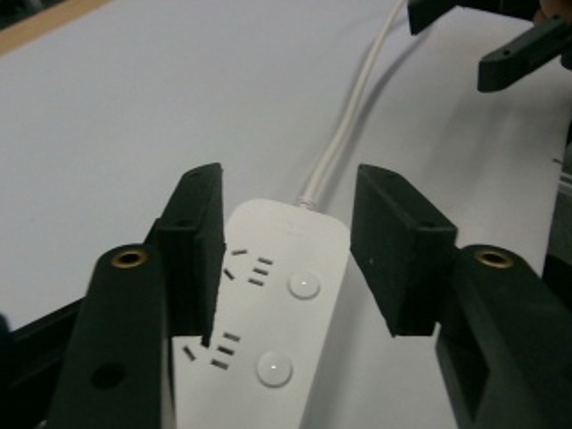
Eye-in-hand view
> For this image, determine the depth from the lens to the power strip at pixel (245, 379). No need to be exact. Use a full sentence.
The z-distance from the camera to the power strip at pixel (245, 379) is 0.16 m.
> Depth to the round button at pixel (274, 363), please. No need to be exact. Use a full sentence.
The estimated depth of the round button at pixel (274, 363) from the camera is 0.16 m.
